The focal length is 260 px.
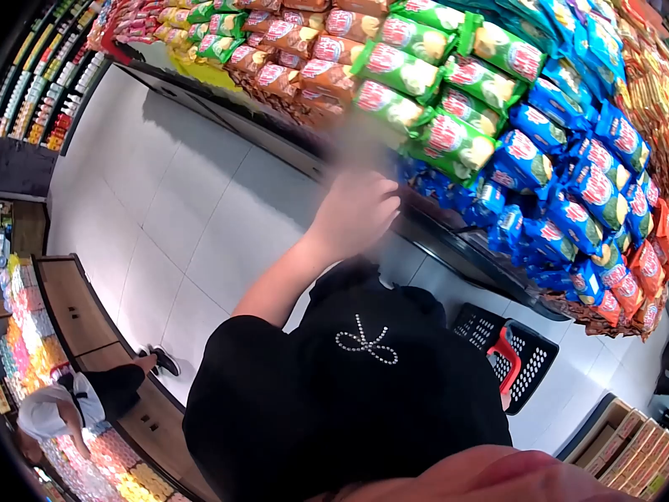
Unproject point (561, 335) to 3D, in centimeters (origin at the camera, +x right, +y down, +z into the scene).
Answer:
(159.0, 62.3, 121.3)

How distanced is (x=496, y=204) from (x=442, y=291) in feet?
3.35

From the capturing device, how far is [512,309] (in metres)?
1.20

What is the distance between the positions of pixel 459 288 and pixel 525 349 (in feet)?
1.67

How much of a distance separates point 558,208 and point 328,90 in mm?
348

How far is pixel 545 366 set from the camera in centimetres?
76.9

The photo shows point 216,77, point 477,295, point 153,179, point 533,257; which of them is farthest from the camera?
point 153,179

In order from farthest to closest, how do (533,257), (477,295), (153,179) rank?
(153,179), (477,295), (533,257)

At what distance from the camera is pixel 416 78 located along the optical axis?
9.35 inches

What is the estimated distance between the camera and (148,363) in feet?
5.22

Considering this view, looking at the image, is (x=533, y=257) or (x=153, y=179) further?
(x=153, y=179)

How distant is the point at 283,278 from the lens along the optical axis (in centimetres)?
32.0

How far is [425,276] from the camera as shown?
1324mm

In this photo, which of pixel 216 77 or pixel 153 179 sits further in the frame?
pixel 153 179

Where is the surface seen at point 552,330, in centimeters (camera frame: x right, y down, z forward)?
(149.7, 57.2, 124.8)

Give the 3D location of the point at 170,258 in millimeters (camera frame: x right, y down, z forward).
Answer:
(-1226, 62, 1638)

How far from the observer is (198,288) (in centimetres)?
160.6

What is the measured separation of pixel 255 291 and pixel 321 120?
31.4cm

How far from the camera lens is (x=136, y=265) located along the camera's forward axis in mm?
1723

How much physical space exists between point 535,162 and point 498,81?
0.12 metres

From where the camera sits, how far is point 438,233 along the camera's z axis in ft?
4.29

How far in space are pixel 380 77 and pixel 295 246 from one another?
0.23 m
